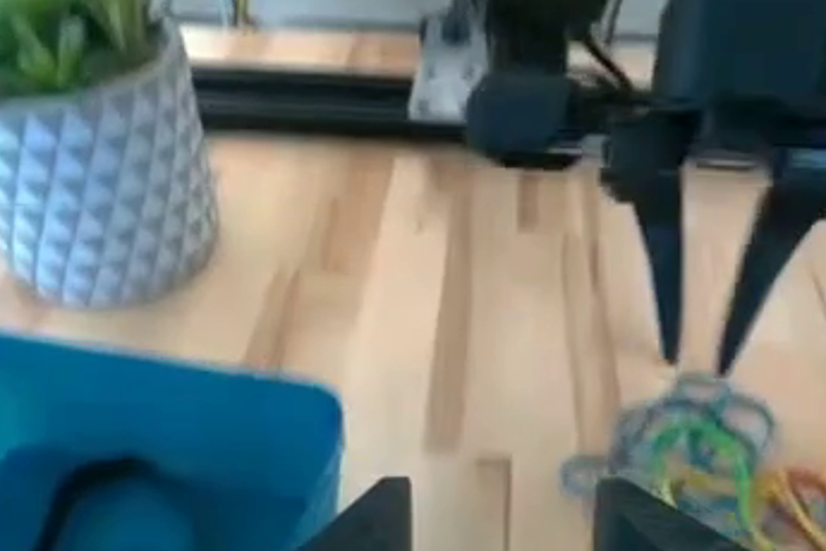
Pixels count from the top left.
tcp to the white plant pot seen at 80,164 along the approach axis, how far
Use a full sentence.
In the pointing direction, the distance still to close between the jaws and the white plant pot seen at 80,164 is 29.3 centimeters.
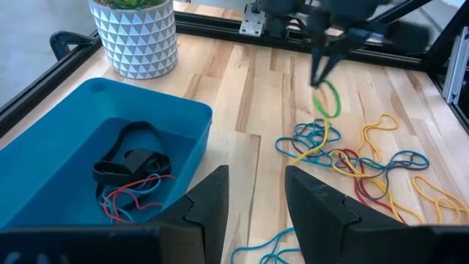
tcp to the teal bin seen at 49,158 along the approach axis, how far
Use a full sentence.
In the pointing direction, the distance still to close between the jaws and the teal bin seen at 49,158 is 16.4 centimeters.
